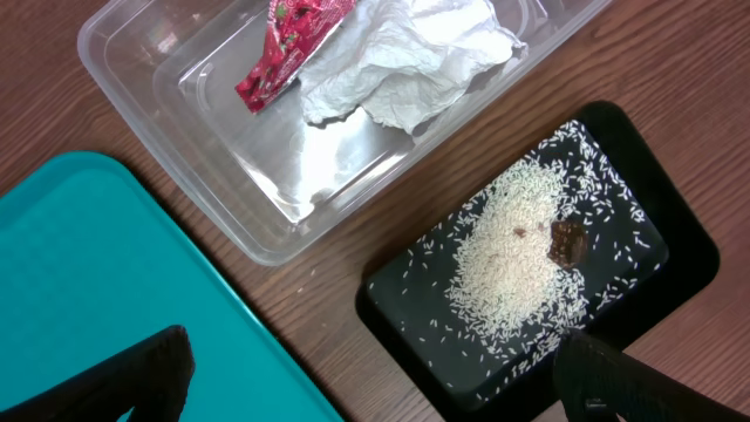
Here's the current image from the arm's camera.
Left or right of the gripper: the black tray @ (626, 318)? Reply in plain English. To reach the black tray @ (626, 318), the hand has to go right.
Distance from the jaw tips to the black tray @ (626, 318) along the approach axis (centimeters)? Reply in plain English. The black tray @ (626, 318) lies ahead of the gripper tips, along the gripper axis, by 20.3cm.
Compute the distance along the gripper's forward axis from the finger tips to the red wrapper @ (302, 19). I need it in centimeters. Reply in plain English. The approach depth from the fingertips to the red wrapper @ (302, 19) is about 24.6cm.
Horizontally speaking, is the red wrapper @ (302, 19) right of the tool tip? No
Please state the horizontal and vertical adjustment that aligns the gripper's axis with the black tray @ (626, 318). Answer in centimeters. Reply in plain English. Aligning the claw with the black tray @ (626, 318) in the end effector's frame takes 23.2cm to the right and 16.3cm down.
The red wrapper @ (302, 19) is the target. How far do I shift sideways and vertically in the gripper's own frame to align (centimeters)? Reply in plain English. The in-plane displacement from the gripper axis to the red wrapper @ (302, 19) amounts to 5.3cm to the left and 8.3cm up.
